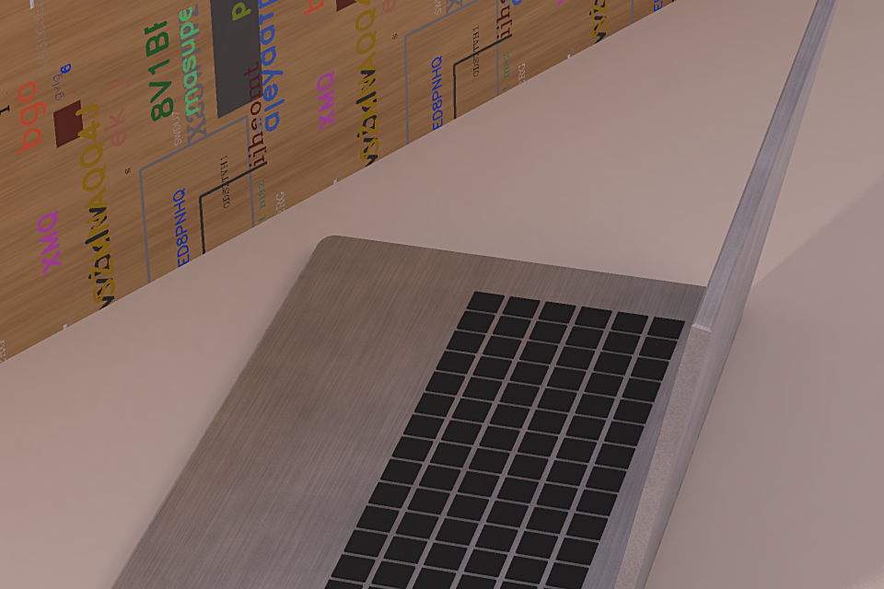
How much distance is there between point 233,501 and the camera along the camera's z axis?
4.503ft

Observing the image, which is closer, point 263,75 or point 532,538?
point 532,538

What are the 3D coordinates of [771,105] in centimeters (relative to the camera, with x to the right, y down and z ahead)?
(19.1, -11.0, 170.5)

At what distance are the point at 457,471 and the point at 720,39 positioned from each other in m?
0.482

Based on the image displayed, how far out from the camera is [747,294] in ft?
4.874

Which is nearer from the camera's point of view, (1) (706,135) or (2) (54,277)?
(2) (54,277)

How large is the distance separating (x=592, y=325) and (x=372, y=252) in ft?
0.444

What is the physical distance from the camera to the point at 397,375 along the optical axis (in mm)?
1457

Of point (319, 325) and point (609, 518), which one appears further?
point (319, 325)

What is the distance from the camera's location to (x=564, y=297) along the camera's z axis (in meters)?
1.515

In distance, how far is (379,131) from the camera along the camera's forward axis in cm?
165.0

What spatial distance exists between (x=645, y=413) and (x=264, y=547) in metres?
0.206

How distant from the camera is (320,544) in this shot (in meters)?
1.344

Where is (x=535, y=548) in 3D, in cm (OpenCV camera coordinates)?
(4.3, 11.6, 133.8)

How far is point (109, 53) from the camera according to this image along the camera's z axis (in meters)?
1.468

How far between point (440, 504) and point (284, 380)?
13.1 centimetres

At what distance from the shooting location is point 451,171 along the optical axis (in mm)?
1647
